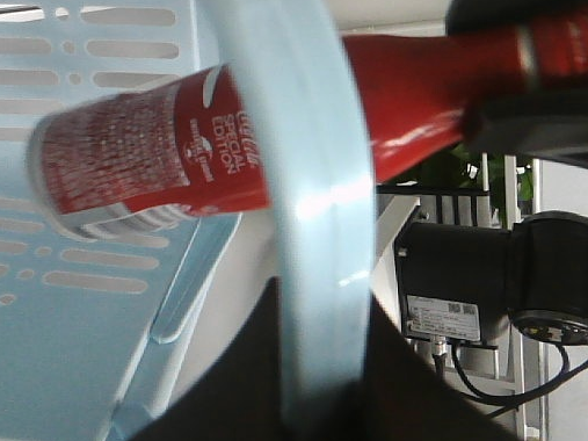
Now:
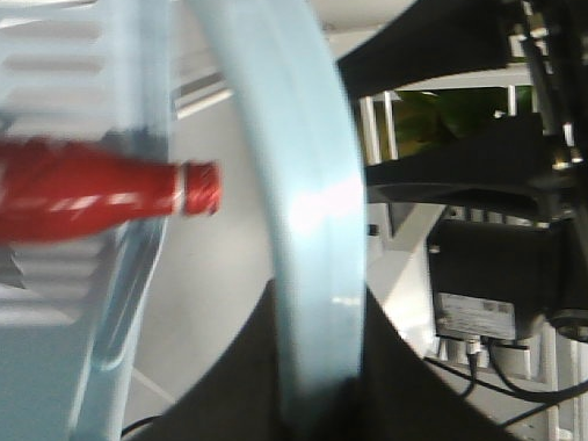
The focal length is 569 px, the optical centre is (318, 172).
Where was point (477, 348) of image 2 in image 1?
[443, 349]
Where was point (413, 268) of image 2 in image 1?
[382, 271]
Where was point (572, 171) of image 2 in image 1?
moved
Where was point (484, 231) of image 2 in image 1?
[451, 234]
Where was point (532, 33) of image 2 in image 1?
hidden
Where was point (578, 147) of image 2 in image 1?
moved
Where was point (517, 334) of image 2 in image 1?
[482, 335]
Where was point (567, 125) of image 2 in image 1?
moved
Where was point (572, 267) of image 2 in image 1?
[535, 269]
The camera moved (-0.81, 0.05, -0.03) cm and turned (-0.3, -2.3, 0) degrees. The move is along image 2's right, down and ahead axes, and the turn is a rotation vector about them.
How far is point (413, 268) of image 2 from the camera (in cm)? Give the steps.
Match in image 1: (382, 271)
Lens distortion: small
Without the rotation = (382, 271) rotated by (0.3, 2.3, 0) degrees = (405, 268)
Disparity in x = 405 - 413 = -8 px, too small to triangulate
Estimated depth ~ 46.6 cm
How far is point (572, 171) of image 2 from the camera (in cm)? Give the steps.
Match in image 1: it moved, so can't triangulate
Estimated depth ~ 19.4 cm
